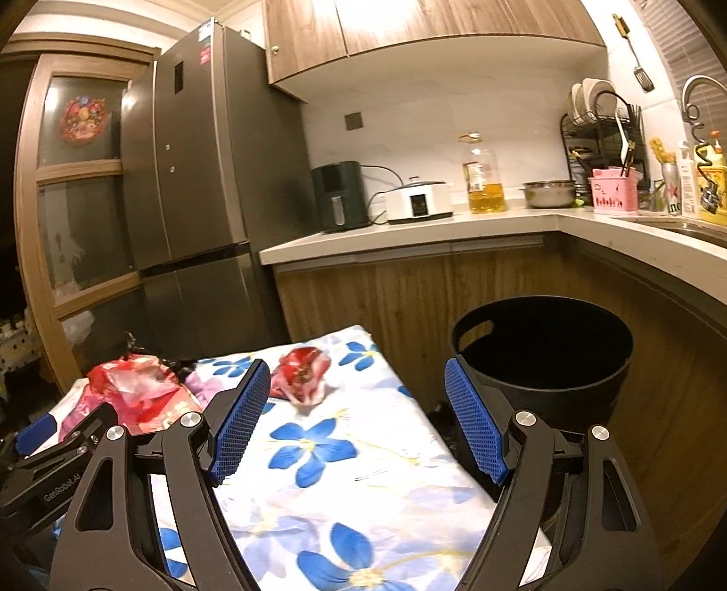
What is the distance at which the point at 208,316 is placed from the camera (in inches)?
38.56

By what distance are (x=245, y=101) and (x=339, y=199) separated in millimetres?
569

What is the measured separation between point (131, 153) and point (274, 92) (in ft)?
2.428

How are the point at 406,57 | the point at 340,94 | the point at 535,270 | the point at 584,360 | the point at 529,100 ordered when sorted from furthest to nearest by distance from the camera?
the point at 340,94 → the point at 529,100 → the point at 406,57 → the point at 535,270 → the point at 584,360

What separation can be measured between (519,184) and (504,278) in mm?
673

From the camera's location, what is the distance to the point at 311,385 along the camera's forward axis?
0.352 m

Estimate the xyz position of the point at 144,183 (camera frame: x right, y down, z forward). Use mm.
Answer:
(-926, -472, 884)

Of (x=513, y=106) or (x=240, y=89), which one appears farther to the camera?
(x=513, y=106)

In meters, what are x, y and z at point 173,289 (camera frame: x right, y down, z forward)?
(-0.787, -0.022, 1.000)

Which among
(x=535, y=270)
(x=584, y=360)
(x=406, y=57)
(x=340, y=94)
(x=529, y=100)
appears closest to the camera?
(x=584, y=360)

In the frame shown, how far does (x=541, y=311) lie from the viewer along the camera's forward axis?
0.361m

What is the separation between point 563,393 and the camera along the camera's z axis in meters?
0.175

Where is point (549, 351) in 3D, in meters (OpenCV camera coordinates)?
(0.283, 0.086, 0.364)

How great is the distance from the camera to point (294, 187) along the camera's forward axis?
1217mm

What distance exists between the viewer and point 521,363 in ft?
1.278

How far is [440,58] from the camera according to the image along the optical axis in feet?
2.981

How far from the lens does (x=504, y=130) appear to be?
108.2 cm

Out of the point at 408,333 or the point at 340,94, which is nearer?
the point at 408,333

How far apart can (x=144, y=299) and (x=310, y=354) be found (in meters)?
1.328

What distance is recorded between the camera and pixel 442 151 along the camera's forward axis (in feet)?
3.935

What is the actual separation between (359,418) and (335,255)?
661mm

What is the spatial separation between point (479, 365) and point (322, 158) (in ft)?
4.340
